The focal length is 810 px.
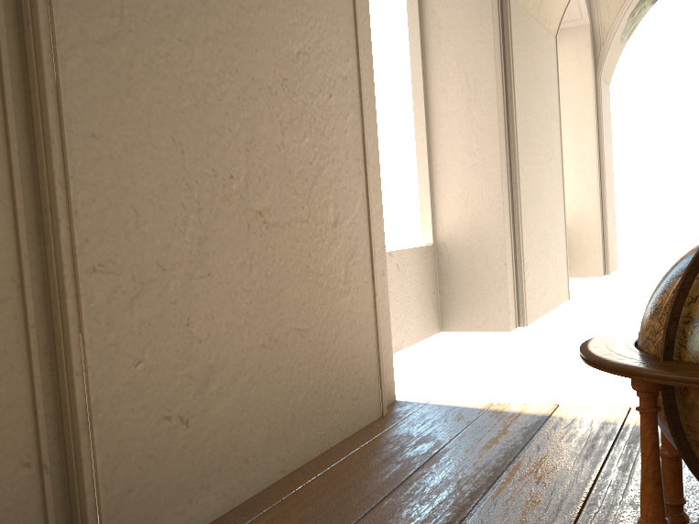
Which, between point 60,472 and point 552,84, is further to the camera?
point 552,84

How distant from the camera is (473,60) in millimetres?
10061

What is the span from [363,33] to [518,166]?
4572 mm

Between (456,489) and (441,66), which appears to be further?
(441,66)

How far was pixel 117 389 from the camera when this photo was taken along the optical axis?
351 cm

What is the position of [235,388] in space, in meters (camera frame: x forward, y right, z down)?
(4.34, -0.61, 0.68)

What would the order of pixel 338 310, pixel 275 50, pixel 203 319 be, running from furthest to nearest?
pixel 338 310 → pixel 275 50 → pixel 203 319

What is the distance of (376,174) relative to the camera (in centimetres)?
645

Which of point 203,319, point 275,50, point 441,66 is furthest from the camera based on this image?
point 441,66

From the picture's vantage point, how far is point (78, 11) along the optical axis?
11.2 ft

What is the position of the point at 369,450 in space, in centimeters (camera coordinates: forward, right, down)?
(520, 13, 121)

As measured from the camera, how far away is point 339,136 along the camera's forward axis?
5.66m

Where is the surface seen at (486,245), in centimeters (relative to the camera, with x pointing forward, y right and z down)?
(1014, 171, -21)

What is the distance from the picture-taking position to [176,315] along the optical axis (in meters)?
3.91

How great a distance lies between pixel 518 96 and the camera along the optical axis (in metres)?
10.6

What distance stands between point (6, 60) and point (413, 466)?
3.09 metres

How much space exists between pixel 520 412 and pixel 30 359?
12.4ft

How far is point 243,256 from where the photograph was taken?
176 inches

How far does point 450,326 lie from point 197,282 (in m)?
6.71

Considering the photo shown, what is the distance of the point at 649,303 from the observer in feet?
8.70

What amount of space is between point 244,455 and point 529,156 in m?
7.67

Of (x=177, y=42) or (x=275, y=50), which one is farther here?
(x=275, y=50)

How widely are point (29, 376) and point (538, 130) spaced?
377 inches
